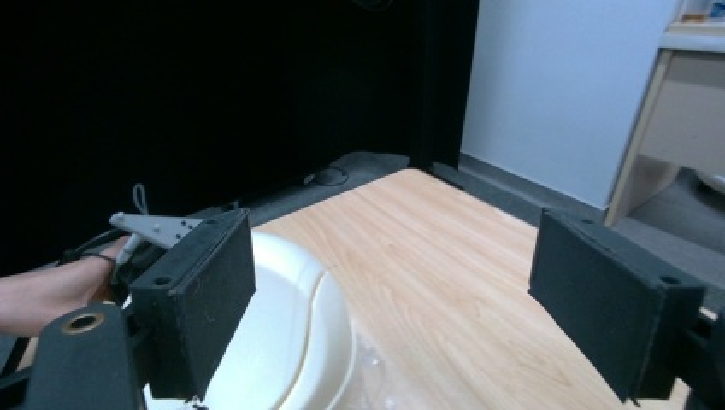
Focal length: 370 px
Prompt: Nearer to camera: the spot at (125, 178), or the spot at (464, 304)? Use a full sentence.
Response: The nearer to the camera, of the spot at (125, 178) and the spot at (464, 304), is the spot at (464, 304).

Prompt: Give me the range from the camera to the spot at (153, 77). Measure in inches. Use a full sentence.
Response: The image puts the spot at (153, 77) at a depth of 43.9 in.

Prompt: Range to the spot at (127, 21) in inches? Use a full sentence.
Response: The spot at (127, 21) has a depth from the camera of 40.3 in.

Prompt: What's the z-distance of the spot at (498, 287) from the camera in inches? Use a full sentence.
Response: The camera is separated from the spot at (498, 287) by 16.8 in.

